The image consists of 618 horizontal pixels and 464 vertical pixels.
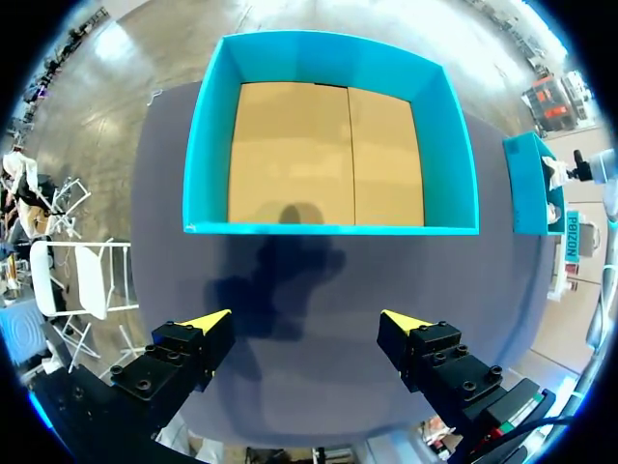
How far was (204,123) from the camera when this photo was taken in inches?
7.71

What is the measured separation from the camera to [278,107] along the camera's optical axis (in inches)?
12.46

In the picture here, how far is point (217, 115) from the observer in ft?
0.763

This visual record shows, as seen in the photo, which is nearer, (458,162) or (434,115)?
(458,162)

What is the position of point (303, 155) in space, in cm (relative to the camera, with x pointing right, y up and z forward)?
(-0.6, 13.7, 32.6)

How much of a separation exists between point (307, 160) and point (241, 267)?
0.688ft

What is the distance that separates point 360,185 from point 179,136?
1.182 feet

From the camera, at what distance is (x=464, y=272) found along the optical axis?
36.8cm

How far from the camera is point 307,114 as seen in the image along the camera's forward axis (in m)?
0.321

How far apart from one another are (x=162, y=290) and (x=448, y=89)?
2.077ft

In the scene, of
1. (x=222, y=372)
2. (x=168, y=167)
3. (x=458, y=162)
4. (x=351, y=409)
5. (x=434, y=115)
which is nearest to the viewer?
(x=458, y=162)

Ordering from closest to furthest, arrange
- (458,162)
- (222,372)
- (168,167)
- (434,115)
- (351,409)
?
(458,162)
(434,115)
(168,167)
(222,372)
(351,409)

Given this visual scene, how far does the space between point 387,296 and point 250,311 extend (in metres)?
0.252

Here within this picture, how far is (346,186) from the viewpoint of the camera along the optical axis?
334mm

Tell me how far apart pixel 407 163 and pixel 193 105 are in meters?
0.445

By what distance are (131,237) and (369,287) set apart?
1.590 feet

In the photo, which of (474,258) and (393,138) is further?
(474,258)

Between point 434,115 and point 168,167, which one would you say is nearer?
point 434,115

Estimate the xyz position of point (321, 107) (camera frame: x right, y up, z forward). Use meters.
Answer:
(0.025, 0.237, 0.323)

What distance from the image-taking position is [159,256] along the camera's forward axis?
12.37 inches

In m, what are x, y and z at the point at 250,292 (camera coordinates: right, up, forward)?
(-0.097, -0.095, 0.332)

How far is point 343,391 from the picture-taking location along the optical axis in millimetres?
356

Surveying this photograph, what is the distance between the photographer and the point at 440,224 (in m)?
0.298
